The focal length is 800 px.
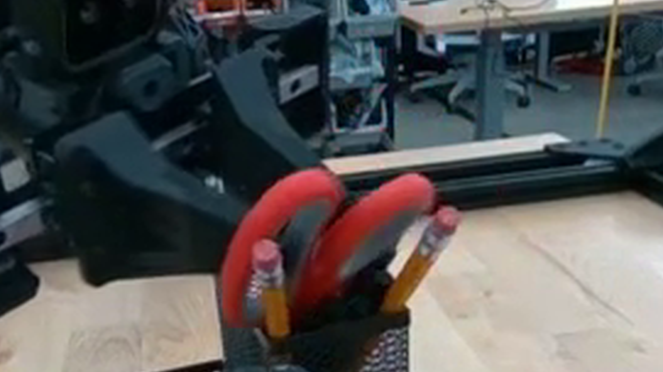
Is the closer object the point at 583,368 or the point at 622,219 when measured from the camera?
the point at 583,368

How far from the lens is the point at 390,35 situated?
84.58 inches

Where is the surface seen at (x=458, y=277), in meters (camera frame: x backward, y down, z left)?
(-0.534, 0.060, -0.080)

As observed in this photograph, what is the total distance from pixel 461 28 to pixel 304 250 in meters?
2.036

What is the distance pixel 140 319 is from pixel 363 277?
0.295 meters

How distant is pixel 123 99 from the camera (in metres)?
0.264

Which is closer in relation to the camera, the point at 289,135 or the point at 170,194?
the point at 170,194

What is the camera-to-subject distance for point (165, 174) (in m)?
0.253

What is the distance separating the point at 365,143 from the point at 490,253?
1684 millimetres

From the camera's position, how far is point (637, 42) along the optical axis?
3.979 meters

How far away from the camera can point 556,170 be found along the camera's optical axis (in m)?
0.670

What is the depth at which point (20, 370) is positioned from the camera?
435 millimetres

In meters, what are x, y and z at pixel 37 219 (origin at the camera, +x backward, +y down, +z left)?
(-0.263, 0.011, 0.101)

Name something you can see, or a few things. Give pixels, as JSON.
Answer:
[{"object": "orange pencils", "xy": [414, 258]}]

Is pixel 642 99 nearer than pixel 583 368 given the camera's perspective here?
No

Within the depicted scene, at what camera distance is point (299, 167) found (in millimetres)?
269

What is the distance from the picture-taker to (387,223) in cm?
22.4

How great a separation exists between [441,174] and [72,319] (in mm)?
329
